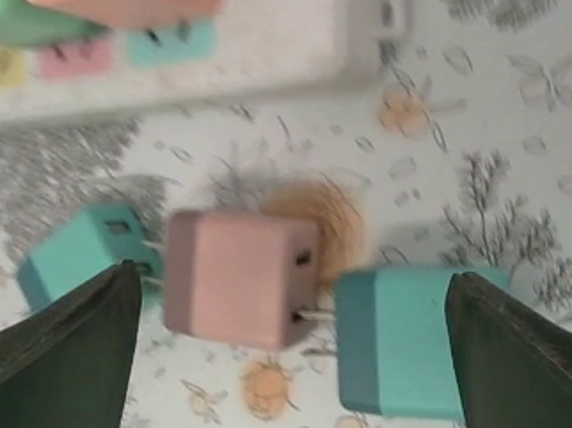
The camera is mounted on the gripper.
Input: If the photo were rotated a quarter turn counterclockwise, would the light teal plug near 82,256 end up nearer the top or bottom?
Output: Bottom.
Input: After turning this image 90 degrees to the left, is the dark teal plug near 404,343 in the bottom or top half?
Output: Top.
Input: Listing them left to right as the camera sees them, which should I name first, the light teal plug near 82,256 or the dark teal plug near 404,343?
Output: The light teal plug.
